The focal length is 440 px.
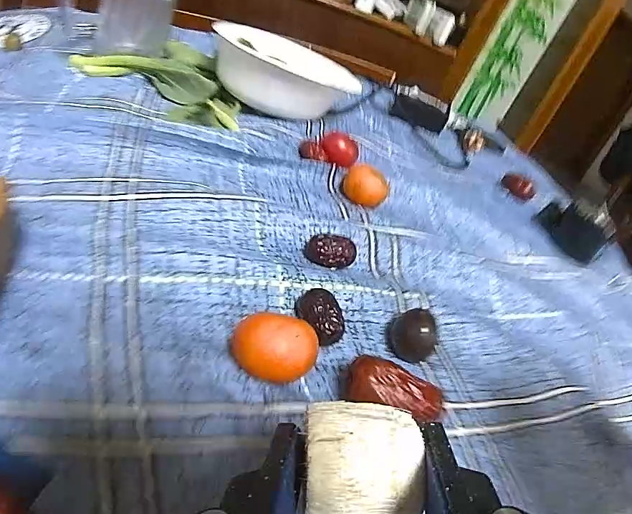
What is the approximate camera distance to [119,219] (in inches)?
8.43

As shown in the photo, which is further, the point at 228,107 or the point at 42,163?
the point at 228,107

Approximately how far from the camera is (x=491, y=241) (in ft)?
1.158

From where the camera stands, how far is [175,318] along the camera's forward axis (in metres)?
0.180

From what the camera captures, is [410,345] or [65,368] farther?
[410,345]

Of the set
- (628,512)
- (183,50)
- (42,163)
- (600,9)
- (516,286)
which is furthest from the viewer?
(600,9)

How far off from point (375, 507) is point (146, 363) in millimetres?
106

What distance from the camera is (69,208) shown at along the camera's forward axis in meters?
0.207

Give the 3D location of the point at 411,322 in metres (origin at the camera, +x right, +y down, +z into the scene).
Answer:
(0.046, 0.032, 0.209)

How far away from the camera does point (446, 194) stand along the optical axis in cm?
39.2

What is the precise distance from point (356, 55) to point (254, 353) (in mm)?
894

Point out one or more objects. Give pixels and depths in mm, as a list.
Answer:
- red date (390, 386): 165 mm
- dark round fruit (412, 335): 206 mm

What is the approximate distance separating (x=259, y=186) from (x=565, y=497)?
0.848 ft

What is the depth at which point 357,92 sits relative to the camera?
384mm

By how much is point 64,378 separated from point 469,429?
7.04 inches

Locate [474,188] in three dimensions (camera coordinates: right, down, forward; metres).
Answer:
(0.166, -0.076, 0.444)

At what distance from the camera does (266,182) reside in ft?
0.963

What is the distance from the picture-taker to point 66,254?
184mm
